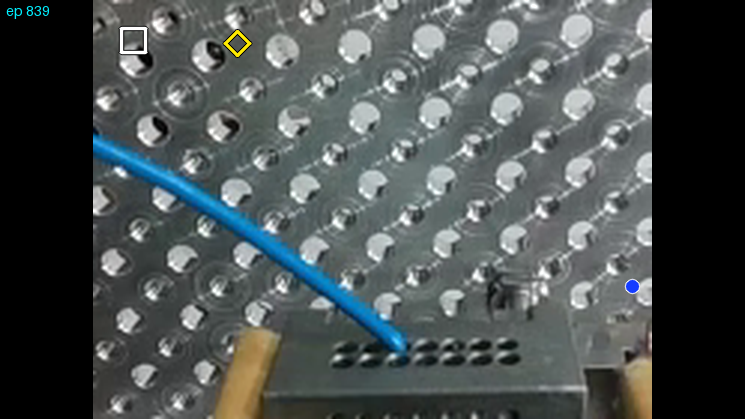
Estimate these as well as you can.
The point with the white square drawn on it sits 25.4 cm from the camera.
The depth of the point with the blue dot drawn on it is 26.5 cm.
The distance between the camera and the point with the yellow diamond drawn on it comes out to 25.1 cm.
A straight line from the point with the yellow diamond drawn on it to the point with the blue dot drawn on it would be 13.4 cm long.
